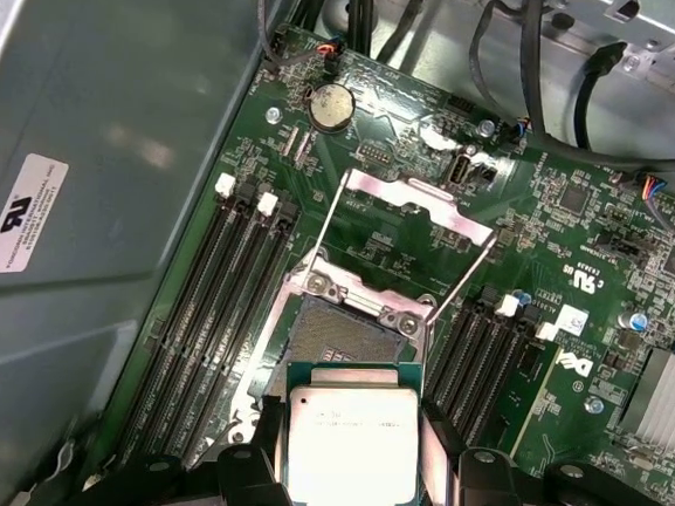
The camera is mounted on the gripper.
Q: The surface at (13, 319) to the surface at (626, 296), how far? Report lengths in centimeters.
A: 24.8 centimeters.
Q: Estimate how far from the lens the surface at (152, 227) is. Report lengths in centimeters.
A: 18.9 centimeters.
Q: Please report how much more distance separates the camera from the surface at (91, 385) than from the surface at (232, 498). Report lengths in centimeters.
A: 11.6 centimeters.
